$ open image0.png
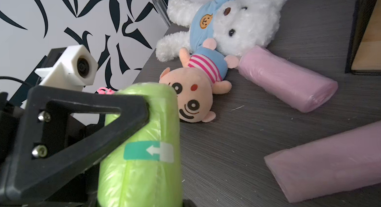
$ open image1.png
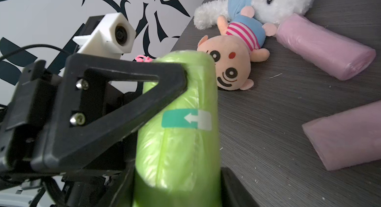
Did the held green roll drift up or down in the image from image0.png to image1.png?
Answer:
up
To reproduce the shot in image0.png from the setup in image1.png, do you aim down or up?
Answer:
up
